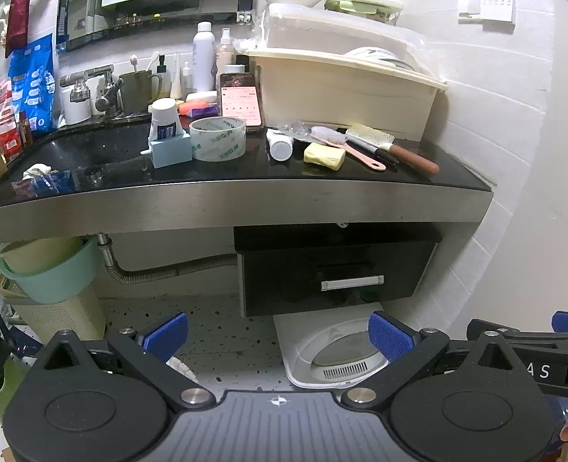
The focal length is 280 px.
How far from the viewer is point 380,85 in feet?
1.53

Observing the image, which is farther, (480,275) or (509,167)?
(480,275)

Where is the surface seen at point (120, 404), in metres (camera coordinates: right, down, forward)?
(-0.038, 0.040, 0.048)

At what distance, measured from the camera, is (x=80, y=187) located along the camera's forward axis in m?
0.29

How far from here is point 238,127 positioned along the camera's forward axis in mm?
357

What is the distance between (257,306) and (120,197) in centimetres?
37.8

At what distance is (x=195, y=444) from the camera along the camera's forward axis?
0.04 meters

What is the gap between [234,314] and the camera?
108.2 cm

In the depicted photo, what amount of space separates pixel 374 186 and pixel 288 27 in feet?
1.16

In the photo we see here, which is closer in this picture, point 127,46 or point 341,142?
point 341,142

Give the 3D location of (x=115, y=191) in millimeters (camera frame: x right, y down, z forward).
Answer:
(-207, -51, 298)

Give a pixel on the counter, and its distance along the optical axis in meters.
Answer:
[241,205], 0.348 meters

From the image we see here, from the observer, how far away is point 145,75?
57.6 centimetres

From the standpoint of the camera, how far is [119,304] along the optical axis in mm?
1053

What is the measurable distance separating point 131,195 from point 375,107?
1.528ft

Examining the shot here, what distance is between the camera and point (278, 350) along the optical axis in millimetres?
953

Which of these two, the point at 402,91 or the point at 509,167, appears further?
the point at 402,91

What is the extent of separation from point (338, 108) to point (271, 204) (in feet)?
0.92
